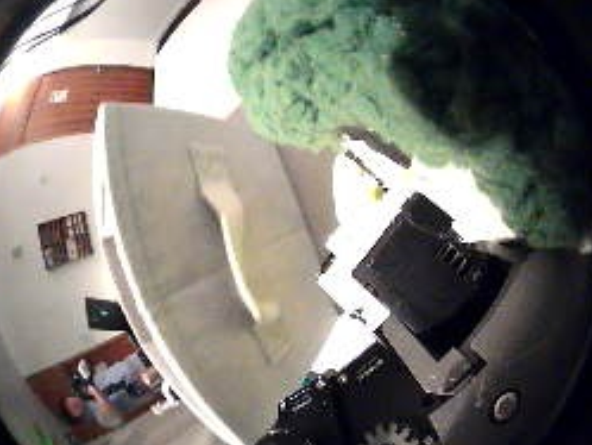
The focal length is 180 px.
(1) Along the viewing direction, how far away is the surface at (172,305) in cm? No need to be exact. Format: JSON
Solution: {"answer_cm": 6}
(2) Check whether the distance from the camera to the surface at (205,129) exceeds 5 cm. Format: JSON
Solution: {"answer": true}
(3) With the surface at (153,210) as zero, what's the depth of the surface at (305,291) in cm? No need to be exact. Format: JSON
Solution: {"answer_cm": 8}
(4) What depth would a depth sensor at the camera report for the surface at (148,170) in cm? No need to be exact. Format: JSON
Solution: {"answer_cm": 7}
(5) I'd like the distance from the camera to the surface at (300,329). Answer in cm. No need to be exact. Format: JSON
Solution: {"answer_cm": 13}
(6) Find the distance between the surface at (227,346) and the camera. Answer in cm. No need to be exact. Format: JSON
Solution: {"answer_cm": 8}
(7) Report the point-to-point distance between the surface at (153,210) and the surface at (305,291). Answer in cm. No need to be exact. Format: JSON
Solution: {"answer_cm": 13}
